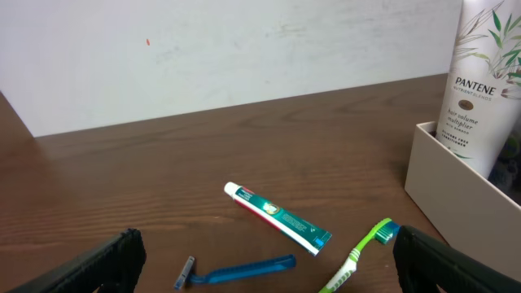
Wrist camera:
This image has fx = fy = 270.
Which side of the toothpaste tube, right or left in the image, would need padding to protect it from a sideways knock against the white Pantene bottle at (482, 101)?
right

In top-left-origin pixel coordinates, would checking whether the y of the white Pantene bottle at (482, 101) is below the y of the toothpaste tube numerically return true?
yes

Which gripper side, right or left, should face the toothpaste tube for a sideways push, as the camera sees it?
right

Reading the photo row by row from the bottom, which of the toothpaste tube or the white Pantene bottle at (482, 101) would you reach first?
the toothpaste tube

